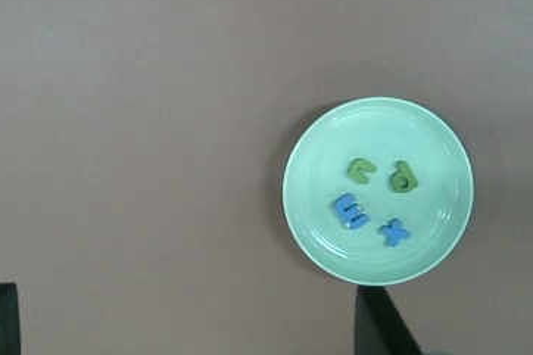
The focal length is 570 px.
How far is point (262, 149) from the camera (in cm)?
62.3
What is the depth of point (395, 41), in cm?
61.4
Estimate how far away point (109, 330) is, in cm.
63.5
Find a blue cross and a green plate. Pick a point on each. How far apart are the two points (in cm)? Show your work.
Blue cross: pixel (396, 234), depth ~ 61.3 cm
Green plate: pixel (380, 131), depth ~ 61.3 cm
Gap across the image ~ 11.2 cm
Depth gap = 61.3 - 61.3 = 0.0 cm
Distance = sqrt(gap across the image**2 + depth gap**2) = sqrt(11.2**2 + 0.0**2) = 11.2 cm
